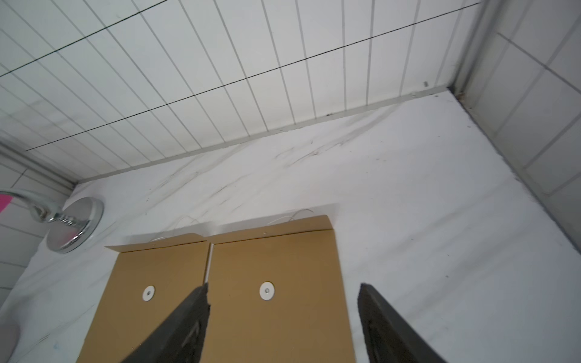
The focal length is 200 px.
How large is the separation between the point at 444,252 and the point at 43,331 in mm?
759

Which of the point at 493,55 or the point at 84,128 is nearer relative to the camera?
the point at 493,55

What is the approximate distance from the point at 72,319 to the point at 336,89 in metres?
0.71

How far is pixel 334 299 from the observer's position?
0.31 meters

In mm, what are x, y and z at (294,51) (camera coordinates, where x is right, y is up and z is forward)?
(23, 238, 399)

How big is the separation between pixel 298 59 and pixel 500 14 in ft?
1.11

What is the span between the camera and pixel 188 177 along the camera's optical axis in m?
0.55

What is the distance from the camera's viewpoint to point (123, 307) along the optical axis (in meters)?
0.39

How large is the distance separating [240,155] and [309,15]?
12.58 inches

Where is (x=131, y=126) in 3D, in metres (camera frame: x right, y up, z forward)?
(-0.408, 0.139, 0.548)

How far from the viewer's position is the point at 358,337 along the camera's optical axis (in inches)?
10.91

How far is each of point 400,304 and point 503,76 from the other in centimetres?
40.1

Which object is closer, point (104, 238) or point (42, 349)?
point (42, 349)

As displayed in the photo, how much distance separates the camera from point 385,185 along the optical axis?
15.17 inches

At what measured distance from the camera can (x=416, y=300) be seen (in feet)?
0.93

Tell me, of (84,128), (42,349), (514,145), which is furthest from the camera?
(84,128)

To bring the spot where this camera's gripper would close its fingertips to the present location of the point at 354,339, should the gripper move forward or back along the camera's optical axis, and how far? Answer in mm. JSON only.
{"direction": "forward", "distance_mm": 182}

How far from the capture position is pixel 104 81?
0.46m

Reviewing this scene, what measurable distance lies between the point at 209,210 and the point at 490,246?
502 millimetres

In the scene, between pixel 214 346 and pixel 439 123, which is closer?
pixel 214 346

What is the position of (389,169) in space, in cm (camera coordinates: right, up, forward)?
(21.2, 2.3, 40.2)

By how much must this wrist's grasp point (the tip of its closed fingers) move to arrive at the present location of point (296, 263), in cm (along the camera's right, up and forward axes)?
(2.3, -8.2, 25.6)

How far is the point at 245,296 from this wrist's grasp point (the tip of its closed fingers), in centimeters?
28.9

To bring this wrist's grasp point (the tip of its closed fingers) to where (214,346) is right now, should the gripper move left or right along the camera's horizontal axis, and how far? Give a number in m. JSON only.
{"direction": "left", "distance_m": 0.108}

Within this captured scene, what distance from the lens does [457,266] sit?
0.953ft

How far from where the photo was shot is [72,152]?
621 mm

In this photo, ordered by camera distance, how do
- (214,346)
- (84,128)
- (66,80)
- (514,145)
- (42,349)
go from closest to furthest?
1. (214,346)
2. (514,145)
3. (42,349)
4. (66,80)
5. (84,128)
